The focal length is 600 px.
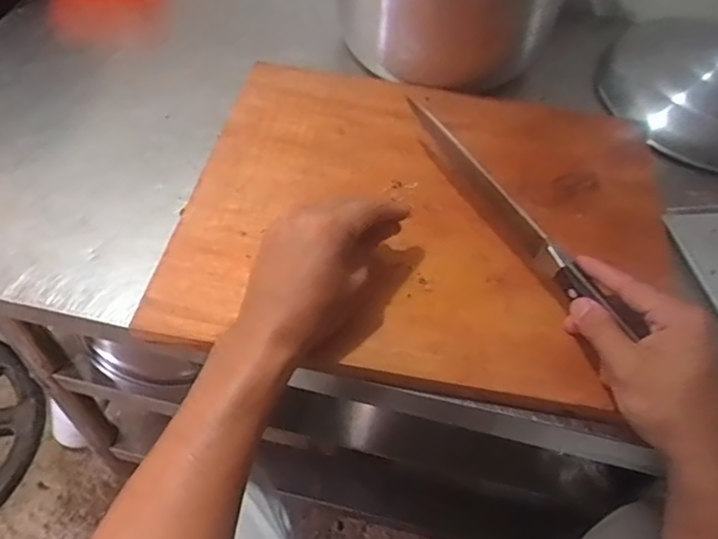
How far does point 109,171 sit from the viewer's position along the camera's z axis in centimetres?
56.5

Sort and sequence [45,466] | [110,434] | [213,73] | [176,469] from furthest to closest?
[45,466] → [110,434] → [213,73] → [176,469]

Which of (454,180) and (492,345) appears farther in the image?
(454,180)

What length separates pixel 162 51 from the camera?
70.0 cm

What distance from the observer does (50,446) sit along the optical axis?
1185mm

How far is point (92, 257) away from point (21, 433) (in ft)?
2.939

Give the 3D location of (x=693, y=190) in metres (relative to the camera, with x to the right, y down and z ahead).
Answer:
(0.341, -0.080, 0.608)

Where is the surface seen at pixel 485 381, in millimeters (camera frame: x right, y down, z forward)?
(91, 81, 434)

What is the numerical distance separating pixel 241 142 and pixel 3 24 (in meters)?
0.386

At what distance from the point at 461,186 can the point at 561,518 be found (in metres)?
0.498

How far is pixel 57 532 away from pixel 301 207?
0.927 meters

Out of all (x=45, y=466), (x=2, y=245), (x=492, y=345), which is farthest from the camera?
(x=45, y=466)

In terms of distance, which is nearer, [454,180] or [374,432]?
[454,180]

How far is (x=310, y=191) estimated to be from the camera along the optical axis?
54.1 centimetres

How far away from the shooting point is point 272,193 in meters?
0.538

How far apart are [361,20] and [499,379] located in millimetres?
435

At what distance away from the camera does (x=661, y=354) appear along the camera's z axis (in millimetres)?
385

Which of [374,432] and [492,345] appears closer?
[492,345]

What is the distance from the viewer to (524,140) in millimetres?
575

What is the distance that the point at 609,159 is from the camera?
59.6 centimetres

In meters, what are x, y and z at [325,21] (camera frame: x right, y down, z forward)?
(-0.040, -0.290, 0.699)

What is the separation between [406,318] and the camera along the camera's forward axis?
467 mm

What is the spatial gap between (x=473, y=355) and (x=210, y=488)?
0.679 feet
